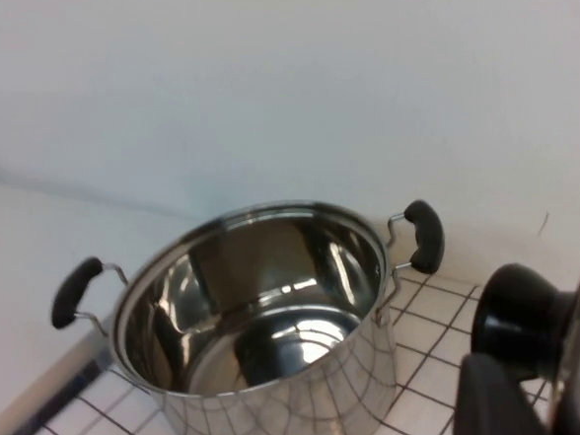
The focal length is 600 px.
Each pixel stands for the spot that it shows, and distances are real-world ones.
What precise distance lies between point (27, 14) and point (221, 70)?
0.995 ft

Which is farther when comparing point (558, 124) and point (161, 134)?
point (161, 134)

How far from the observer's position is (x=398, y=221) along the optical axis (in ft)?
2.01

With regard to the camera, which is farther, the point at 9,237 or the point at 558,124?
the point at 9,237

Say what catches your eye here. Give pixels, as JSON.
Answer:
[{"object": "knob", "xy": [517, 316]}]

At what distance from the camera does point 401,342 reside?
1.828ft

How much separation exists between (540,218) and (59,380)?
52.1 cm

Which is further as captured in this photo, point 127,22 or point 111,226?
point 111,226

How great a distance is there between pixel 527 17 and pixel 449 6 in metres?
0.06

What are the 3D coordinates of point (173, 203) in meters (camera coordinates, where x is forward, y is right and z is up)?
(0.846, -0.165, 0.019)

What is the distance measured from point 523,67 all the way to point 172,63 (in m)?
0.38

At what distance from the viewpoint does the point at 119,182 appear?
897 millimetres

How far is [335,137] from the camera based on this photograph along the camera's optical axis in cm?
59.2

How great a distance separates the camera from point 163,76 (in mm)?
690

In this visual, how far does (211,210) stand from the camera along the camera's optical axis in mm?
800

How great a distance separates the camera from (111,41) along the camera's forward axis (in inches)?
27.69

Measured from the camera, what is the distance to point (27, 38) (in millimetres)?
794

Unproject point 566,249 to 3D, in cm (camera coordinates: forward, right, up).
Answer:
(51.9, 23.9, -2.7)
